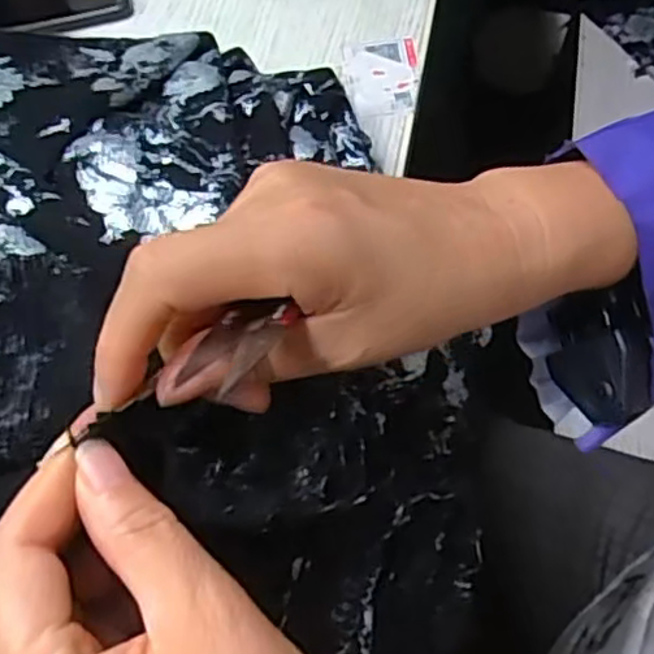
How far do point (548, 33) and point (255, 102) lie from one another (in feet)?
2.871

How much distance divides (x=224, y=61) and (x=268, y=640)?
294 mm

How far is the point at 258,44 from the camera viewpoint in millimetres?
512

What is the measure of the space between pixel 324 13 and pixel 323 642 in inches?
16.11

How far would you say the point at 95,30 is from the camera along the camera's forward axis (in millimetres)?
528

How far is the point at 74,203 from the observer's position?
306mm

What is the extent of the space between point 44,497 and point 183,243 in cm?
7.1

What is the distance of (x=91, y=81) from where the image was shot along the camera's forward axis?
0.382 m

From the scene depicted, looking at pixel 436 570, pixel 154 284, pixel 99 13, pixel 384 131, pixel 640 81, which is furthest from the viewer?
pixel 640 81

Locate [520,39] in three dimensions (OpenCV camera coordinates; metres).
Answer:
(0.278, -0.411, 1.110)

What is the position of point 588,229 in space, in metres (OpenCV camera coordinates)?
(0.084, -0.032, 0.255)

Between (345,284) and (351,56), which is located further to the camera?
(351,56)

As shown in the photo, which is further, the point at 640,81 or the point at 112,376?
the point at 640,81

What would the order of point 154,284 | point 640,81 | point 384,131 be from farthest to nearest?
1. point 640,81
2. point 384,131
3. point 154,284

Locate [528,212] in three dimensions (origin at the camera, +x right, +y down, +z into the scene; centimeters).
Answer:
(6.4, -3.6, 25.0)

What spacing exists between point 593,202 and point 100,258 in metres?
0.172

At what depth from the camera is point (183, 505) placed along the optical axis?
0.742ft

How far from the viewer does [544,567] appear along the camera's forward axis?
0.520 meters

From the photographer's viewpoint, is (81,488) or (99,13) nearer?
(81,488)

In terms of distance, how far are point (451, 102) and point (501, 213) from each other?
84.2 centimetres

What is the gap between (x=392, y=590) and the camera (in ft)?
0.895

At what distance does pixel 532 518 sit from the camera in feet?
1.789

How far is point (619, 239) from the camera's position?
0.262 metres
